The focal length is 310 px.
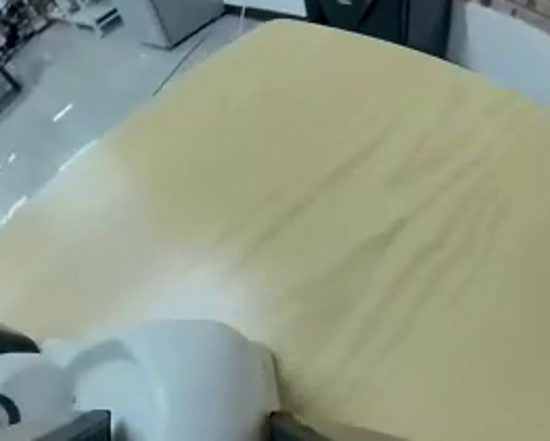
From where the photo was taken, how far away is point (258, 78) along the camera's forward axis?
27.9 centimetres

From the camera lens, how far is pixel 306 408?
132 millimetres

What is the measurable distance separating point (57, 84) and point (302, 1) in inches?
77.85

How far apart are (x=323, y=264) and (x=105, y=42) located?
310.0cm

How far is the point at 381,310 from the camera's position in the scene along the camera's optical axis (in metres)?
0.15

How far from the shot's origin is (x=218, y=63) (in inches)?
12.15

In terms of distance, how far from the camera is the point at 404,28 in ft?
3.21

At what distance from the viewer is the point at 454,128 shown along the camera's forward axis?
0.678 feet

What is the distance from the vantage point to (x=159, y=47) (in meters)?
2.01

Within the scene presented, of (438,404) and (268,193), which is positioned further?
(268,193)

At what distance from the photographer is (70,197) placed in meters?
0.24

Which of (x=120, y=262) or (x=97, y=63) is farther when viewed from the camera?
(x=97, y=63)

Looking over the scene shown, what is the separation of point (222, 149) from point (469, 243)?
0.557 feet

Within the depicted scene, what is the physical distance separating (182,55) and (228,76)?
6.226 ft

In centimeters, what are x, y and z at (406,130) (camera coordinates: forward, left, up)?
(21.3, -8.8, 5.9)

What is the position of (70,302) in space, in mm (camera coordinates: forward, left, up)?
(184, 141, -56)

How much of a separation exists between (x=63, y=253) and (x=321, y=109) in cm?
22.6

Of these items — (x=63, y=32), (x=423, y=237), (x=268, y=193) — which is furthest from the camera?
(x=63, y=32)

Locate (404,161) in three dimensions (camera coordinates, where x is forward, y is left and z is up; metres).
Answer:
(0.199, -0.080, 0.036)

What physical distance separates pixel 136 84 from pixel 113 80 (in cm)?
27.8

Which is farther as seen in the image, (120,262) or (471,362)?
(120,262)

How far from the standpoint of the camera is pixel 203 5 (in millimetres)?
1934

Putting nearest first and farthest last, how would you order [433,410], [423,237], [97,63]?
[433,410] < [423,237] < [97,63]
